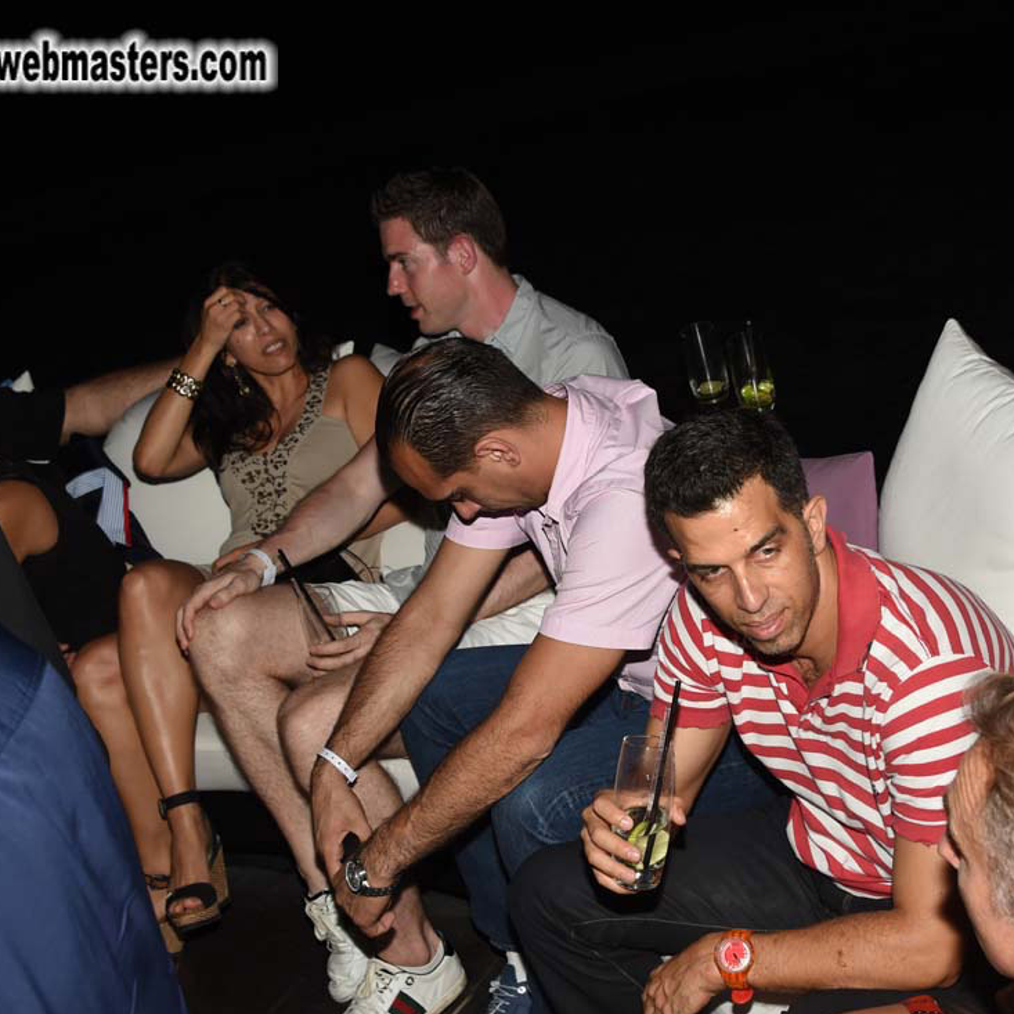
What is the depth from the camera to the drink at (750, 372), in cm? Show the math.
Edges: (743, 321), (759, 412)
Physical span across the view ≈ 15.2 cm
Span in the image = √((759 − 743)² + (412 − 321)²) = 92 px
Focal length ≈ 1920 px
Depth = focal length × physical span / span in the image = 1920 × 15.2 / 92 = 317.2 cm
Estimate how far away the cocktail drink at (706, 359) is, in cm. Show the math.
Edges: (698, 321), (714, 407)
Physical span across the view ≈ 14.7 cm
Span in the image = √((714 − 698)² + (407 − 321)²) = 87 px
Depth = focal length × physical span / span in the image = 1920 × 14.7 / 87 = 324.4 cm
